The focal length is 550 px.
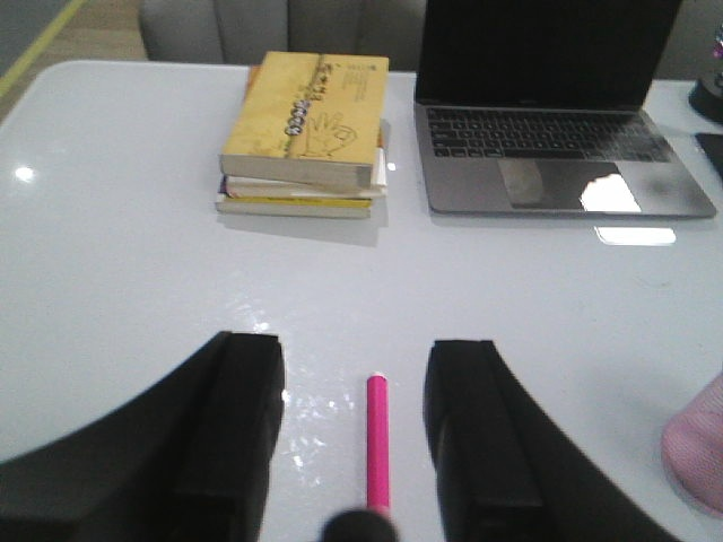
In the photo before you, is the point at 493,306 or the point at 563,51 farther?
the point at 563,51

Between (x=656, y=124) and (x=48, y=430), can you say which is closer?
(x=48, y=430)

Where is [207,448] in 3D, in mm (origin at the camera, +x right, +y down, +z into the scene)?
(-23, 30, 83)

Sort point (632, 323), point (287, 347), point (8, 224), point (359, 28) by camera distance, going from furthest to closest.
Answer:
point (359, 28), point (8, 224), point (632, 323), point (287, 347)

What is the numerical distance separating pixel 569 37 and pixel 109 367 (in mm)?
612

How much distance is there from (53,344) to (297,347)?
190 mm

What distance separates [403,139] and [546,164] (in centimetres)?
16.6

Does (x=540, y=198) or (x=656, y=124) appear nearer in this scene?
(x=540, y=198)

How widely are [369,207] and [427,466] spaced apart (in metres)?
0.256

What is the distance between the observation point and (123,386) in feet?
1.364

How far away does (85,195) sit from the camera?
56.0 centimetres

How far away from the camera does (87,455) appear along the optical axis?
0.070 meters

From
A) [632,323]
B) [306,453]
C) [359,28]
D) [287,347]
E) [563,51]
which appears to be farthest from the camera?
[359,28]

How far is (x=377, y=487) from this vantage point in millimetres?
360

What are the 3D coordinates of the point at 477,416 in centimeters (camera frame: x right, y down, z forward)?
(1.8, 2.7, 8.8)

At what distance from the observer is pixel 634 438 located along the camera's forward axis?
0.410 metres

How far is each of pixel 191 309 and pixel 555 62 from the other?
20.56 inches

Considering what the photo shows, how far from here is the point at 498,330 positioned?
18.61 inches

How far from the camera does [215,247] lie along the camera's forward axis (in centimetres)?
52.1

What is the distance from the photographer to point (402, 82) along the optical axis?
2.481 ft

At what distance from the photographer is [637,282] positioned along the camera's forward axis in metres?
0.520

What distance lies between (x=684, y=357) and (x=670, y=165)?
27.0 centimetres

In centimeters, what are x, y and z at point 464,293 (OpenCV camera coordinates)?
(9.2, 4.3, 49.9)
